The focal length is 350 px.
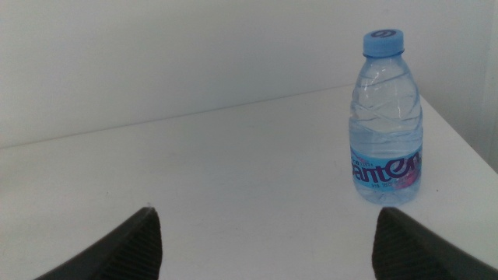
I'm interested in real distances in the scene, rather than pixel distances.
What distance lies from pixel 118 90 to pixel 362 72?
0.46 metres

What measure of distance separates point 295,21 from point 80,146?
423mm

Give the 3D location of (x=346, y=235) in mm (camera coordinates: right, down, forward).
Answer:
(96, 88, 331)

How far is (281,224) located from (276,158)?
4.90 inches

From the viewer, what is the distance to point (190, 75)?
608 mm

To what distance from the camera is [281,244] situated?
0.34 metres

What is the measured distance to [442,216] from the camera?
1.072ft

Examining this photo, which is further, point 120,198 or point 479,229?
point 120,198

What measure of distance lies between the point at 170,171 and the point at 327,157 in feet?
0.70

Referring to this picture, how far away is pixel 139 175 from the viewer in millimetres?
496

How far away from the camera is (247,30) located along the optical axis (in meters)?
0.56

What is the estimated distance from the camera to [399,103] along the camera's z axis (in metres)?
0.29

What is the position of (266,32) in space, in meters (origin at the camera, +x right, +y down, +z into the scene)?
(0.038, -0.175, 0.566)

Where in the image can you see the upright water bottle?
[387, 117]

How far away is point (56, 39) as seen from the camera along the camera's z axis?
22.90 inches

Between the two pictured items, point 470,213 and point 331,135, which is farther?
point 331,135

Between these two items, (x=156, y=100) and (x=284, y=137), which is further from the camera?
(x=156, y=100)

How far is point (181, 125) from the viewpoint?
2.003 ft
